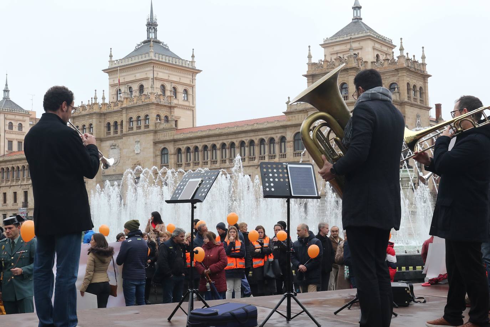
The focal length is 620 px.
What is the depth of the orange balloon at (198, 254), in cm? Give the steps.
Edges: (199, 246), (199, 262)
Actual size ≈ 22.1 cm
Size in pixels = 262 − 246 = 16 px
Distance from the camera = focal length × actual size / size in pixels = 620 × 22.1 / 16 = 856.4 cm
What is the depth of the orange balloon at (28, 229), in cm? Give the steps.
Edges: (27, 220), (27, 242)
Actual size ≈ 24.1 cm
Size in pixels = 242 − 220 = 22 px
Distance from the camera = focal length × actual size / size in pixels = 620 × 24.1 / 22 = 679.2 cm
